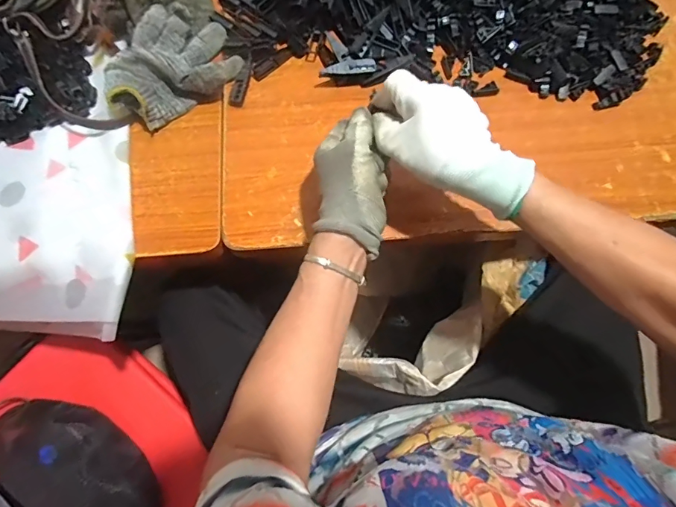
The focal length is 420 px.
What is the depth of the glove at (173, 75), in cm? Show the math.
Edge pixels: (219, 23), (144, 127)
Actual size ≈ 15.3 cm
Apparent size = √((219 - 144)² + (127 - 23)²) = 128 px
Distance = focal length · actual size / apparent size = 420 · 15.3 / 128 = 50.2 cm
